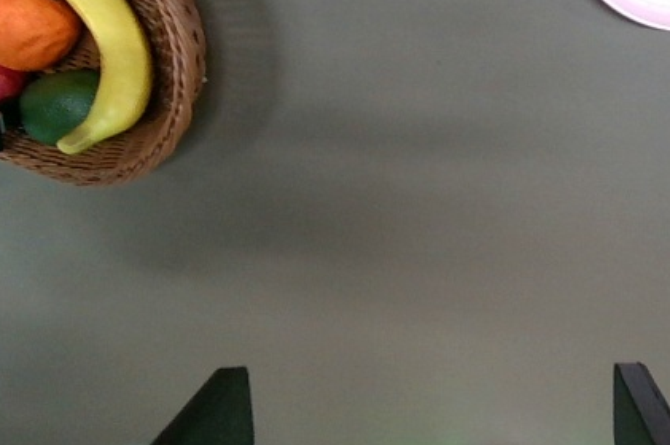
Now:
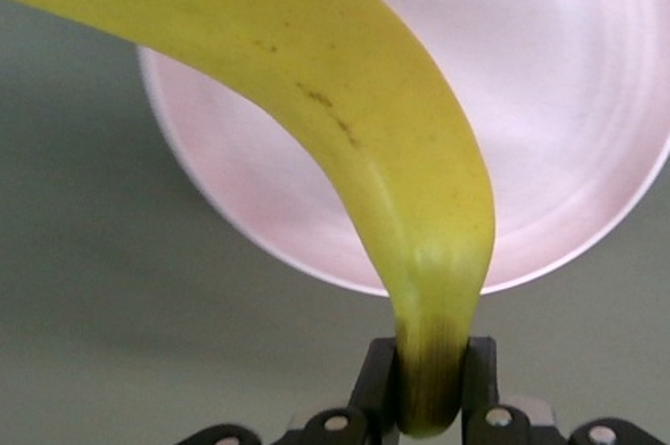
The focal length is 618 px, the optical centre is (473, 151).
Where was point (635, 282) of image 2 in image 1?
out of view
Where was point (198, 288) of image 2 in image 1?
[559, 59]
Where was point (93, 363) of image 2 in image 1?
[492, 119]
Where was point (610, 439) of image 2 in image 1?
on the gripper
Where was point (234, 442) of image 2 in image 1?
on the gripper
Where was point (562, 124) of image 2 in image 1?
out of view
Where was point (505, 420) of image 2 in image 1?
on the gripper
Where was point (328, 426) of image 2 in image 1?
on the gripper
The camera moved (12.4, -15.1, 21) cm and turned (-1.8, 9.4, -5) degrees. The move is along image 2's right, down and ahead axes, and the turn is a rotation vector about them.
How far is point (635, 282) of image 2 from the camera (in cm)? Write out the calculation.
In image 1: out of view, so can't triangulate
Depth ≈ 28.0 cm
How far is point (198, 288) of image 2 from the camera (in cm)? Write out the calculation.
In image 1: (559, 59)
Lens distortion: small
Corrected for the turn = (559, 59) rotated by (1.8, -9.4, 5) degrees = (466, 44)
Shift in x = 466 - 198 = 268 px
Pixels from centre = 466 - 473 = -7 px
Depth = (focal length · move right - pixels from centre · move ahead) / shift = (618 · 12.4 - (-7) · 21) / 268 = (7663.2 - (-147)) / 268 = 7810.2 / 268 = 29.1 cm
